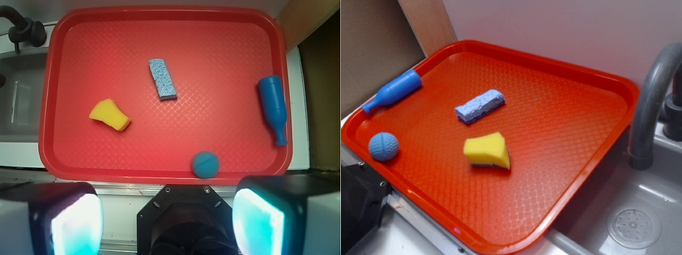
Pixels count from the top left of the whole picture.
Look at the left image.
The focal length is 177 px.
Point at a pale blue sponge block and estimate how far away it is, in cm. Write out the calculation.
Location: (162, 79)
Edge pixels: (155, 59), (169, 99)
Span in the image = sqrt((169 - 155)^2 + (99 - 59)^2) = 42 px
True span: about 7.0 cm
Distance = focal length * true span / span in the image = 177 * 7.0 / 42 = 29.5 cm
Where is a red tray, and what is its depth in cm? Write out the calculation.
Location: (159, 21)
Edge pixels: (43, 95), (289, 95)
Span in the image = 289 - 43 = 246 px
True span: about 40.0 cm
Distance = focal length * true span / span in the image = 177 * 40.0 / 246 = 28.8 cm
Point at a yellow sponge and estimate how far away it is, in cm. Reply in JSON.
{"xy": [109, 114], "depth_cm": 27.1}
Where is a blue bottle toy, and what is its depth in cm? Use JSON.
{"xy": [274, 107], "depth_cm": 26.0}
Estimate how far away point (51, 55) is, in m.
0.287
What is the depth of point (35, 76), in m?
0.298
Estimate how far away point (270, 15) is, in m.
0.292
